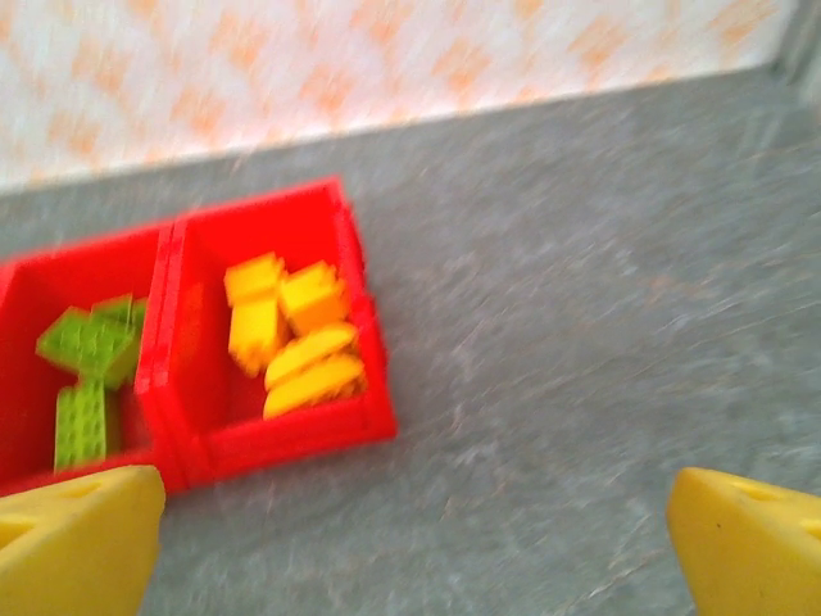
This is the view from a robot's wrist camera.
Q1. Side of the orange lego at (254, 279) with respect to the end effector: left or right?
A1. left

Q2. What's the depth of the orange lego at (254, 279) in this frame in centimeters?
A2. 36.7 cm

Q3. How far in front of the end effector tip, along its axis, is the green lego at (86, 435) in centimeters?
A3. 17.7 cm

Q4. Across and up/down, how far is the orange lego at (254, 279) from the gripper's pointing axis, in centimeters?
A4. 11.9 cm left / 7.2 cm down

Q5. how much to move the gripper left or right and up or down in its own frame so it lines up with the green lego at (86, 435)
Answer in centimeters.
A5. 20.8 cm left / 14.0 cm down

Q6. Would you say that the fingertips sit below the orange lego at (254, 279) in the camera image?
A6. yes

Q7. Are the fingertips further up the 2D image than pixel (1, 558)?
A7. yes

